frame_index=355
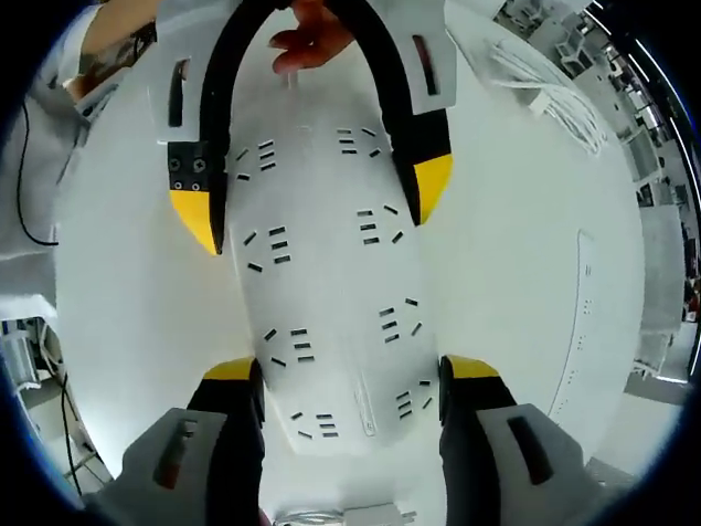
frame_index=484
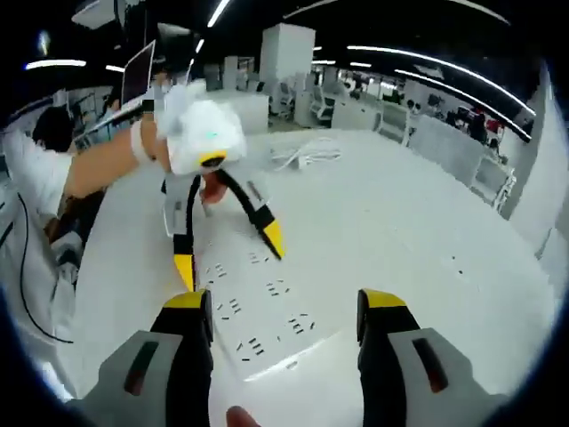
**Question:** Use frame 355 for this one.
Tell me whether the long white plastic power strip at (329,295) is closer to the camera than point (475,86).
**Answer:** Yes.

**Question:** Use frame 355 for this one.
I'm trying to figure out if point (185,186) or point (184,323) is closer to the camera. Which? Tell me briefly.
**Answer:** That's point (185,186).

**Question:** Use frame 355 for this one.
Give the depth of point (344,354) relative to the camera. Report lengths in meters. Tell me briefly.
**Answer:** Point (344,354) sits about 0.100m away.

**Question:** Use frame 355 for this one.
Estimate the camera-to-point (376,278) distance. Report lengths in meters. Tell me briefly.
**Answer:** Close to 0.105m.

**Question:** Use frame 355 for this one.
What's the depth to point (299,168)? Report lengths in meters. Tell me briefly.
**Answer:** About 0.100m.

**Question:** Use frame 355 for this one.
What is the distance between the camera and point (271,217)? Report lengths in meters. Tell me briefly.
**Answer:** Approximately 0.100m.

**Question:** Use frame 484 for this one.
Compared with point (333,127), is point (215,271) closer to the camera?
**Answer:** Yes.

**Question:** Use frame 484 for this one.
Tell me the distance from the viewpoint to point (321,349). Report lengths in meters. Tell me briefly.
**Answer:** About 0.151m.

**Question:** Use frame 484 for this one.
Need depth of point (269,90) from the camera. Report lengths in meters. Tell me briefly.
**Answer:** Around 4.107m.

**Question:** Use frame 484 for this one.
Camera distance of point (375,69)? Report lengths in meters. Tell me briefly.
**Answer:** It's roughly 3.293m from the lens.

